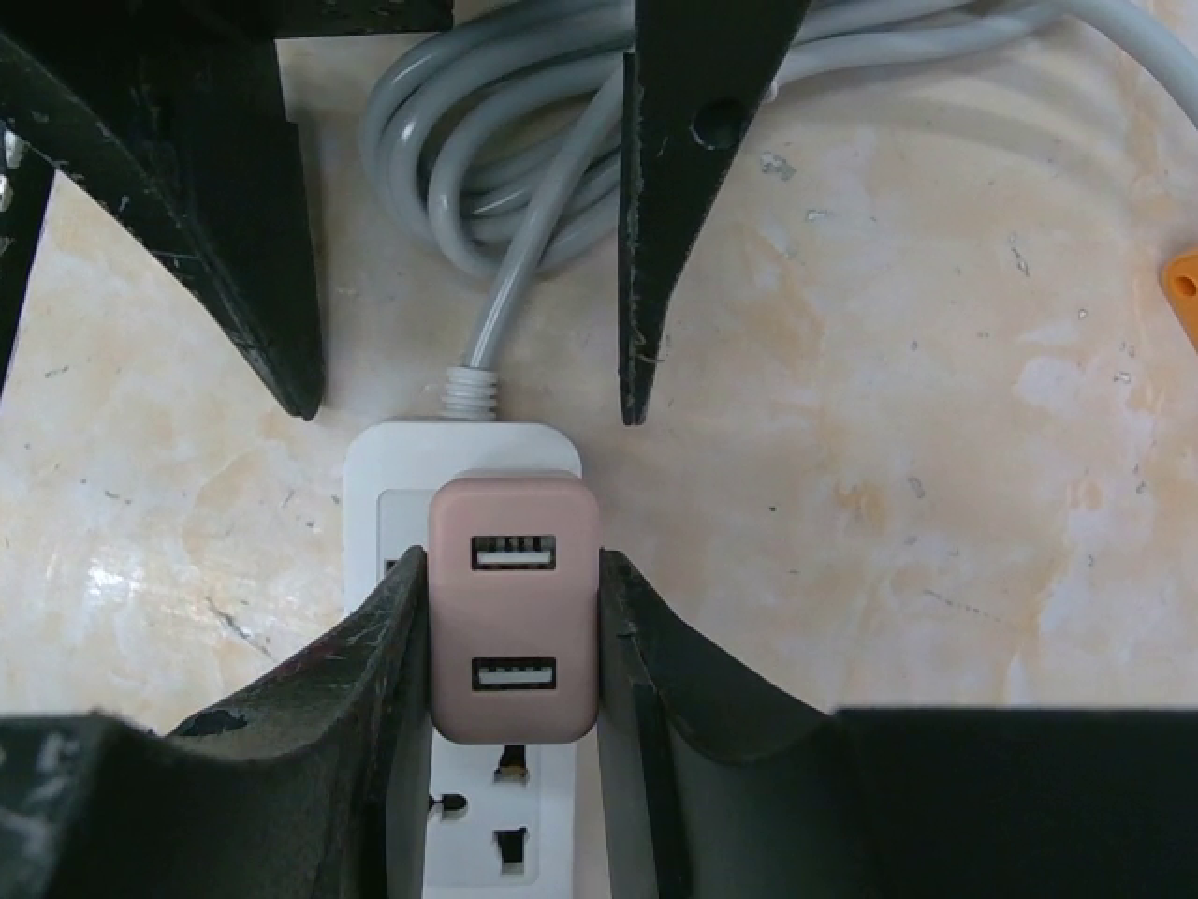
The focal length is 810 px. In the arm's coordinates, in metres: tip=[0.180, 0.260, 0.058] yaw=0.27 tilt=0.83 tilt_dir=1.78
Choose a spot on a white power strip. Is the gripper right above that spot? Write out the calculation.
White power strip: pixel (410, 457)
Spot straight below the gripper: (525, 566)
Error right in the picture ≈ -0.023 m
Error up in the picture ≈ 0.019 m
Picture right, in the arm's axes = (cos(yaw), sin(yaw)) = (cos(0.27), sin(0.27)) = (0.964, 0.267)
Picture up, in the arm's axes = (-sin(yaw), cos(yaw)) = (-0.267, 0.964)
Move = error right * picture right + error up * picture up = -0.023 * (0.964, 0.267) + 0.019 * (-0.267, 0.964) = (-0.027, 0.012) m
New position = tip + move = (0.180, 0.260) + (-0.027, 0.012) = (0.153, 0.272) m
Distance to move = sqrt((-0.027)^2 + 0.012^2) = 0.030 m
Lined up (within 0.02 m)? 0.030 >= 0.02, so no
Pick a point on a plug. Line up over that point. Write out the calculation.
Plug: pixel (515, 525)
Spot straight below the gripper: (525, 566)
Error right in the picture ≈ -0.003 m
Error up in the picture ≈ 0.011 m
Picture right, in the arm's axes = (cos(yaw), sin(yaw)) = (cos(0.27), sin(0.27)) = (0.964, 0.267)
Picture up, in the arm's axes = (-sin(yaw), cos(yaw)) = (-0.267, 0.964)
Move = error right * picture right + error up * picture up = -0.003 * (0.964, 0.267) + 0.011 * (-0.267, 0.964) = (-0.006, 0.010) m
New position = tip + move = (0.180, 0.260) + (-0.006, 0.010) = (0.174, 0.270) m
Distance to move = sqrt((-0.006)^2 + 0.010^2) = 0.012 m
Already lined up (within 0.02 m)? 0.012 < 0.02, so yes
